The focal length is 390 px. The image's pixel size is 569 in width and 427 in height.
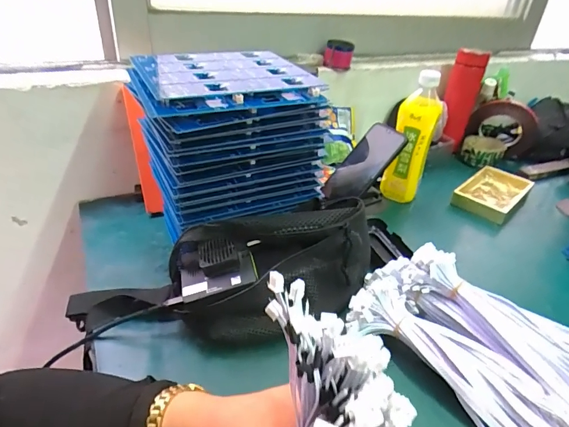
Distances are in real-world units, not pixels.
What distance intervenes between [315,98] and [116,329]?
0.333m

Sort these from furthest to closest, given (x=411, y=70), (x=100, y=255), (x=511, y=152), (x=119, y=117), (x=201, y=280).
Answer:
(x=511, y=152), (x=411, y=70), (x=119, y=117), (x=100, y=255), (x=201, y=280)

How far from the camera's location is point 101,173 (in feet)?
2.156

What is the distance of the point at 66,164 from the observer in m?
0.623

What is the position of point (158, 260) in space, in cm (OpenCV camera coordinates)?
(-17.3, 6.4, 53.5)

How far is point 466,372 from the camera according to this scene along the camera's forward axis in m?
0.368

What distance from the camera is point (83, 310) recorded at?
1.440 feet

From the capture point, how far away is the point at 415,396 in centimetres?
41.0

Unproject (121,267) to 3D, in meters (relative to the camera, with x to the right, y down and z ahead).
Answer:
(-0.217, 0.073, 0.521)

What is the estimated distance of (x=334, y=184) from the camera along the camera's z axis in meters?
0.696

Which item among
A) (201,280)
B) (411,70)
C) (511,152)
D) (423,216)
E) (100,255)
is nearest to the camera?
(201,280)

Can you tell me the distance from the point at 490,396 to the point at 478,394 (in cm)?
1.0

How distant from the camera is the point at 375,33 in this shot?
813 mm

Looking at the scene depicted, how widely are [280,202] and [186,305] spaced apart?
176 millimetres

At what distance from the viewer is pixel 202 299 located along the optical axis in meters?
0.391

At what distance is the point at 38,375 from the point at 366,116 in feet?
2.316

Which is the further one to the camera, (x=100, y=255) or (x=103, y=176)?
(x=103, y=176)

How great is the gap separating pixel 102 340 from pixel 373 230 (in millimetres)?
398

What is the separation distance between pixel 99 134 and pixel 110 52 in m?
0.164

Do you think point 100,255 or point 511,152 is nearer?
point 100,255

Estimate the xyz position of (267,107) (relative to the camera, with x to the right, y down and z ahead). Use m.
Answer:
(-0.017, -0.108, 0.396)

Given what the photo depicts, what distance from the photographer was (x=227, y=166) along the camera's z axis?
0.423 meters

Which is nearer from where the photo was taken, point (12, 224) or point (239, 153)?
point (239, 153)
